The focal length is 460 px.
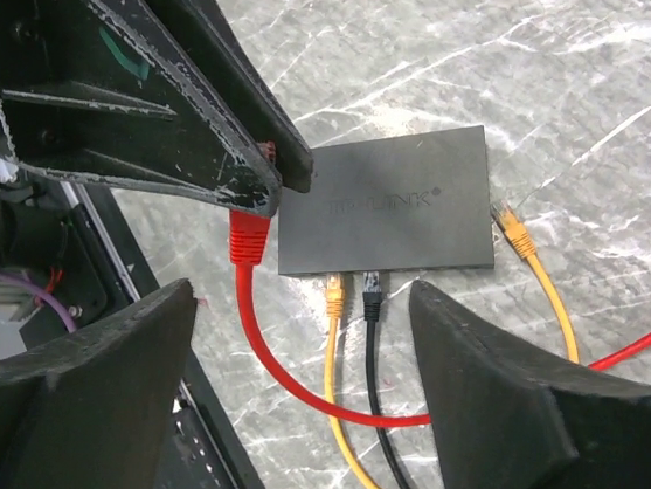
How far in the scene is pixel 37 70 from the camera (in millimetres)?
127

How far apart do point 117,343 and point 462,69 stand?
345 millimetres

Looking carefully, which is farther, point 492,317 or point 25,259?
point 25,259

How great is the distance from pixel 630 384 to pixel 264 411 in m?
0.334

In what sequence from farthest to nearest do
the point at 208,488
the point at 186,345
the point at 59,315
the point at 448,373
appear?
the point at 59,315
the point at 208,488
the point at 186,345
the point at 448,373

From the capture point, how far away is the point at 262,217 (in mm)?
146

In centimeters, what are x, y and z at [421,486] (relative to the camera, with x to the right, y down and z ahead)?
(6.8, 17.0, 32.7)

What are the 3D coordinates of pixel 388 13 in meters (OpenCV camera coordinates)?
(0.054, -0.197, 0.387)

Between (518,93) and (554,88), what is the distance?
2.5 cm

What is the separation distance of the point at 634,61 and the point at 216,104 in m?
0.331

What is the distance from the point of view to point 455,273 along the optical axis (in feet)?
1.116

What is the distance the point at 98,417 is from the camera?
8.6 cm

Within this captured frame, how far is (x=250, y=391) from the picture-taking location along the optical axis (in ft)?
1.246

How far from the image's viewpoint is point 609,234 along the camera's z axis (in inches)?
12.28

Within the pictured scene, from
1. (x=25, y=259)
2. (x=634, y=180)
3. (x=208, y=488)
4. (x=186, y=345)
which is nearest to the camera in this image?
(x=186, y=345)

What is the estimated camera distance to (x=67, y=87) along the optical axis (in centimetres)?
13.0

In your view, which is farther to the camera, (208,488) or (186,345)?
(208,488)

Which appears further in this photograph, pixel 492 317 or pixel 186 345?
pixel 492 317

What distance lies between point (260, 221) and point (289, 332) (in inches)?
9.55

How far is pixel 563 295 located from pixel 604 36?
18.9 cm

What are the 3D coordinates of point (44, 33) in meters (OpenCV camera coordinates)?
(-0.079, -0.059, 0.125)

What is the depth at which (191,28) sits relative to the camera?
128mm

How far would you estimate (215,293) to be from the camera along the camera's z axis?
40.4 cm
